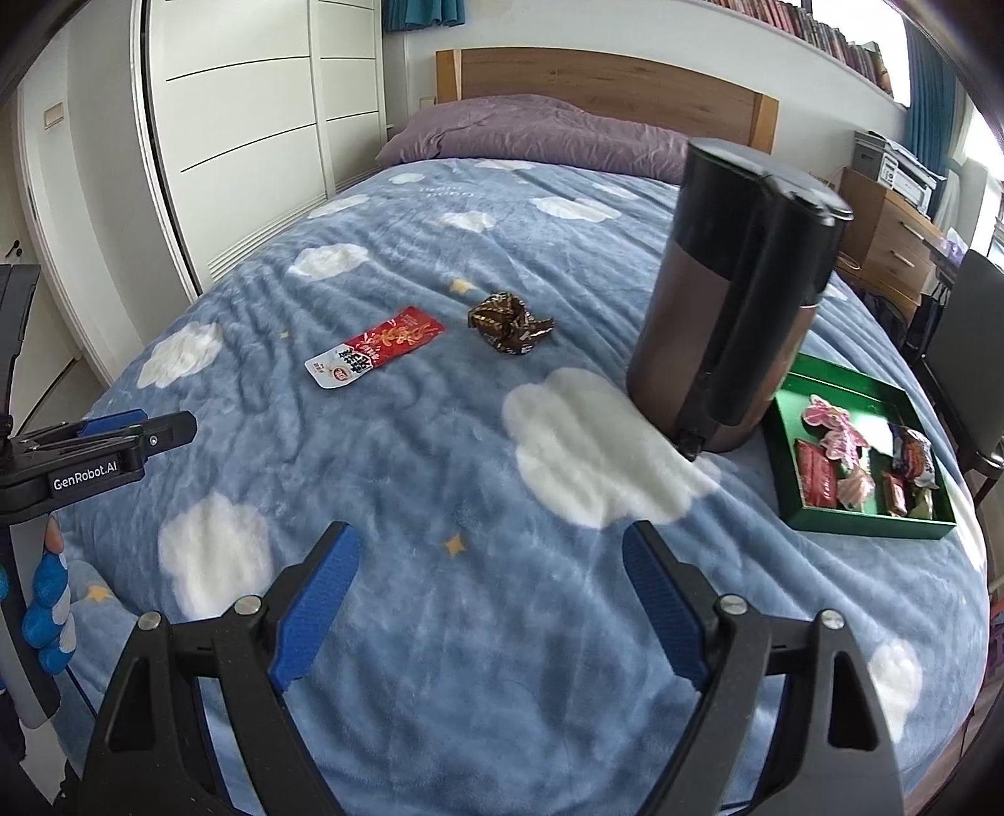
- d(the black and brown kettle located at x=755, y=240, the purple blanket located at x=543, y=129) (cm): 116.2
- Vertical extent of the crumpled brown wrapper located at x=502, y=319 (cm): 5.0
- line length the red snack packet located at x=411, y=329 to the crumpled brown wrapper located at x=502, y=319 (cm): 10.8
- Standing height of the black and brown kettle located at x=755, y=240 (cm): 22.0
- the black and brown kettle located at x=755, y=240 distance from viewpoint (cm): 16.4
